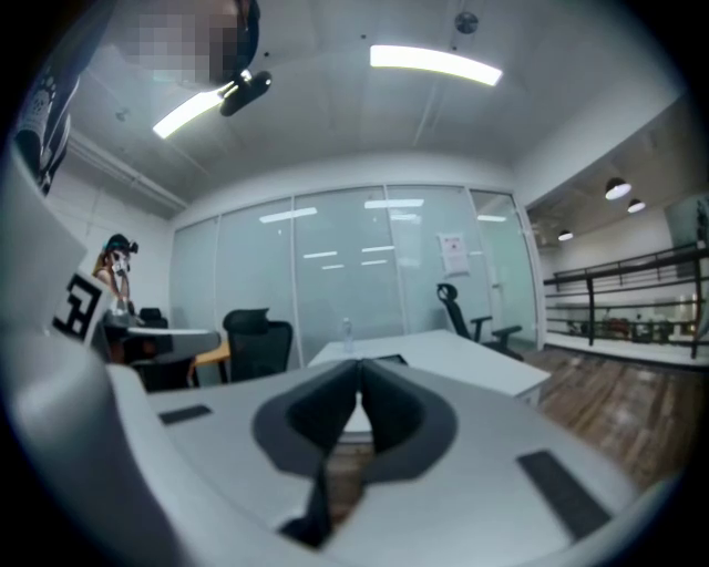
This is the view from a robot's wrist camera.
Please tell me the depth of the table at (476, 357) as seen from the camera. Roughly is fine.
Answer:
66 centimetres
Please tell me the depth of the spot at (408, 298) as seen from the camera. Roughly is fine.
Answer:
164 centimetres
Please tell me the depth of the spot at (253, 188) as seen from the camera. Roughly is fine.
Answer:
185 centimetres
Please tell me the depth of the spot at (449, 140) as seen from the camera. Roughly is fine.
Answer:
186 centimetres
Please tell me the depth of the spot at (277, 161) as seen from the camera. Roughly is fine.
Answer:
188 centimetres
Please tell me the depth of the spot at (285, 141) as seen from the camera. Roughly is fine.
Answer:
190 centimetres
